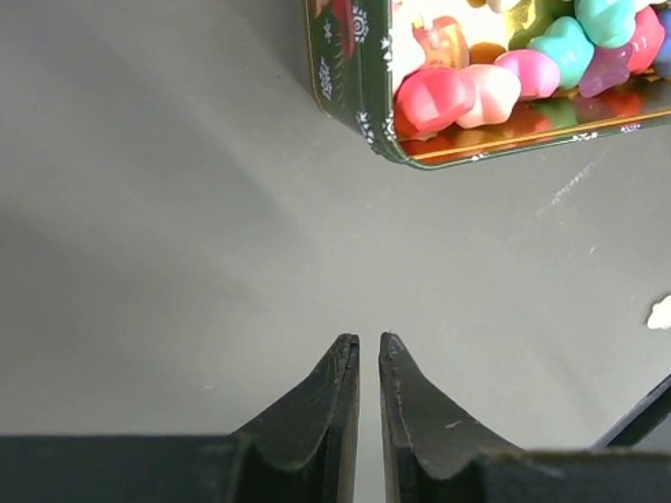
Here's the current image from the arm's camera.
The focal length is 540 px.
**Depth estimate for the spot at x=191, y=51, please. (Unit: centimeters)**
approximately 15.0 centimetres

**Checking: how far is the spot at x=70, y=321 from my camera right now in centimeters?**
approximately 17.2 centimetres

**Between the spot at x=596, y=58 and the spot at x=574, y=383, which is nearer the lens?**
the spot at x=596, y=58

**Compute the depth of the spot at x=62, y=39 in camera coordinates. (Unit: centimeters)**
approximately 13.9 centimetres

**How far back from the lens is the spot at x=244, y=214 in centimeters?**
approximately 17.6 centimetres

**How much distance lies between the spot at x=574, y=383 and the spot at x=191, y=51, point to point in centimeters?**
approximately 25.3 centimetres

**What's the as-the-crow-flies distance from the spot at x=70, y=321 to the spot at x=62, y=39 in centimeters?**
approximately 8.3 centimetres

